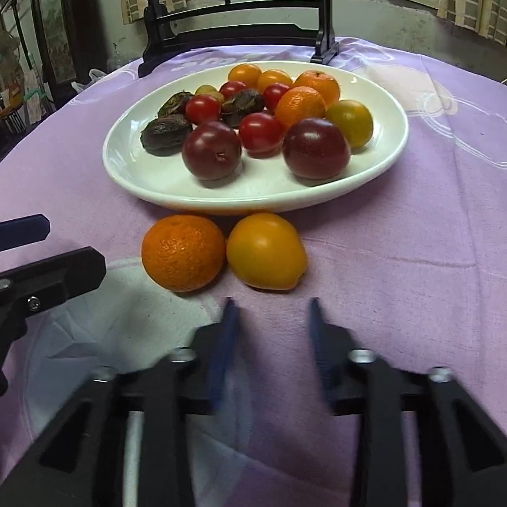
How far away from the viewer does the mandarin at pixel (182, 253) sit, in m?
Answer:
about 0.12 m
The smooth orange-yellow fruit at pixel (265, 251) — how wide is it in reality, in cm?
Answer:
about 4 cm
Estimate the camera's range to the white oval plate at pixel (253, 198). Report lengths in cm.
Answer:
about 13 cm
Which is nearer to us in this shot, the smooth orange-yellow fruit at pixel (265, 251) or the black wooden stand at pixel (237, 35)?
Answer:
the smooth orange-yellow fruit
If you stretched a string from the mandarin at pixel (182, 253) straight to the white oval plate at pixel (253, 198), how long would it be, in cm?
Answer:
about 4 cm
